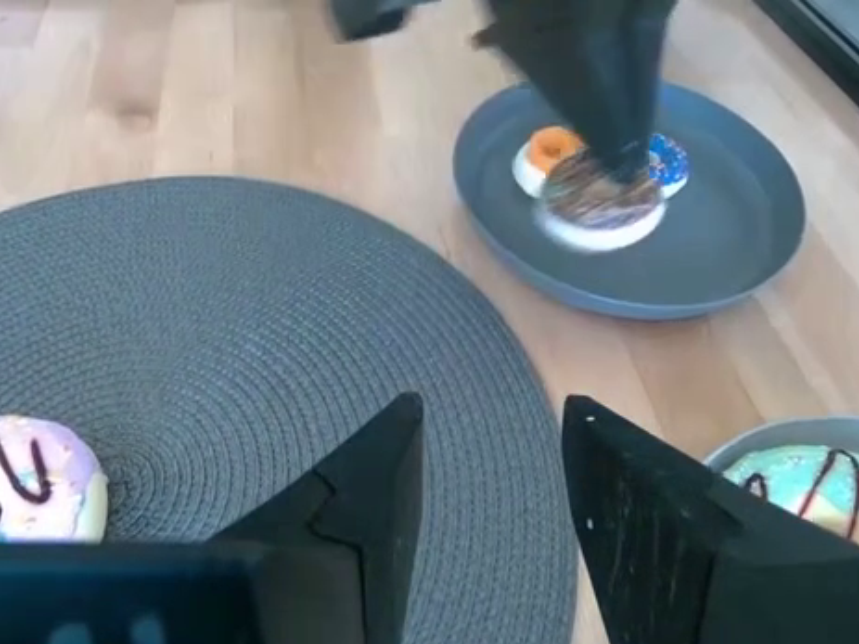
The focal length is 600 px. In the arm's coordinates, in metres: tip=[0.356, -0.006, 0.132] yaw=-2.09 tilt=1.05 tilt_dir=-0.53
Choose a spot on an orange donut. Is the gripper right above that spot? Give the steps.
Orange donut: at (548, 149)
Going straight down, the gripper lands at: (466, 626)
Error right in the image ≈ 0.048 m
Error up in the image ≈ 0.238 m
Image right, in the arm's axes = (cos(yaw), sin(yaw)) = (cos(-2.09), sin(-2.09)) = (-0.496, -0.868)
Image up, in the arm's axes = (-sin(yaw), cos(yaw)) = (0.868, -0.496)
Move = error right · image right + error up · image up = 0.048 · (-0.496, -0.868) + 0.238 · (0.868, -0.496) = (0.183, -0.160) m
New position = tip + move = (0.356, -0.006) + (0.183, -0.160) = (0.539, -0.166) m
Length of the move = √(0.183² + (-0.160)²) = 0.243 m
Lined up (within 0.02 m)? 0.243 ≥ 0.02, so no
